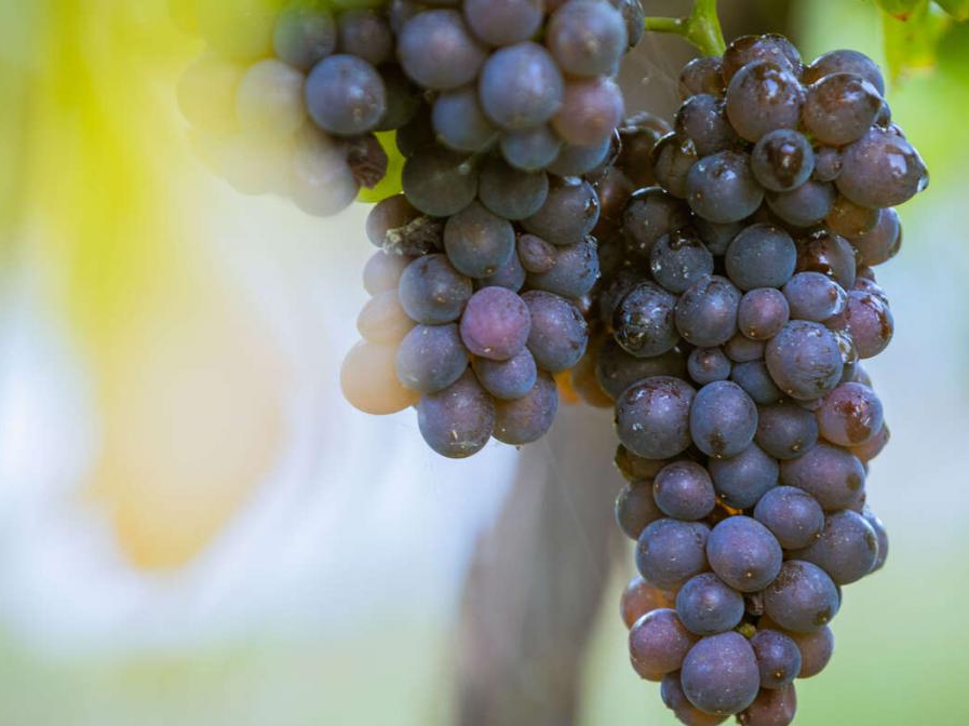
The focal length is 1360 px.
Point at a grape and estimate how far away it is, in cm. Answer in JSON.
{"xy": [882, 171], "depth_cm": 25.2}
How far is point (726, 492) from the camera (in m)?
0.268
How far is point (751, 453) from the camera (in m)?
0.269
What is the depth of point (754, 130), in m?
0.253
